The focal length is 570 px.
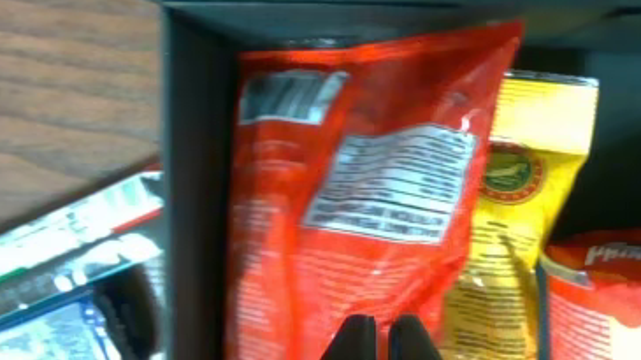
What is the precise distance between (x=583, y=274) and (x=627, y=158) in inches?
2.71

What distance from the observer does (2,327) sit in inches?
8.86

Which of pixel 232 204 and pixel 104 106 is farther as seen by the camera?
pixel 104 106

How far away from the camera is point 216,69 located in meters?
0.187

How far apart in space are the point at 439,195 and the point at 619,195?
10.7 cm

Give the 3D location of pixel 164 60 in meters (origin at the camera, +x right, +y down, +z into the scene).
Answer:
(-0.041, -0.032, 0.154)

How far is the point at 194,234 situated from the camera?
17.7 cm

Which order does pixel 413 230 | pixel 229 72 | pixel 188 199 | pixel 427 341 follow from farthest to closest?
pixel 229 72 > pixel 188 199 > pixel 413 230 > pixel 427 341

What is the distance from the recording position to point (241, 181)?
18.5 cm

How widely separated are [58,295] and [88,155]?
5.4cm

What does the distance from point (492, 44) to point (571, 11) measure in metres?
0.022

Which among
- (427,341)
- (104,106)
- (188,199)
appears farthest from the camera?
(104,106)

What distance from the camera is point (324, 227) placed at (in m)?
0.159

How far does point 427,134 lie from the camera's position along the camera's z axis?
0.154m

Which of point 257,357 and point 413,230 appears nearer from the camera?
point 413,230

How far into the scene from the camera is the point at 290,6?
14.6 cm

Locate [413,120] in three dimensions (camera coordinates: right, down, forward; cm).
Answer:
(2.6, -1.7, 15.7)

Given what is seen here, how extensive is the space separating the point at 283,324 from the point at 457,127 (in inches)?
2.90

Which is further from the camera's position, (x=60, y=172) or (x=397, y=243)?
(x=60, y=172)

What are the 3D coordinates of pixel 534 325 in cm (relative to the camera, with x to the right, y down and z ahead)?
(7.2, 4.9, 18.9)

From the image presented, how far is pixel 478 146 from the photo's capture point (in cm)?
15.2

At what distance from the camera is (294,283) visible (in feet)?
0.534

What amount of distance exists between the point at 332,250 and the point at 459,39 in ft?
0.228
